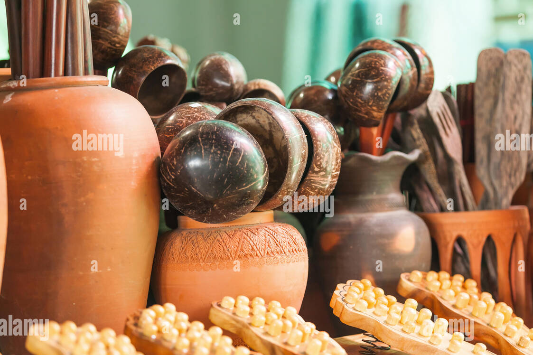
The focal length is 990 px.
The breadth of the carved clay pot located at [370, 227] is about 0.13 m.
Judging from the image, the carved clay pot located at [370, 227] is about 0.22 m long.
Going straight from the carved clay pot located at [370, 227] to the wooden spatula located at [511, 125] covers 0.25 m.
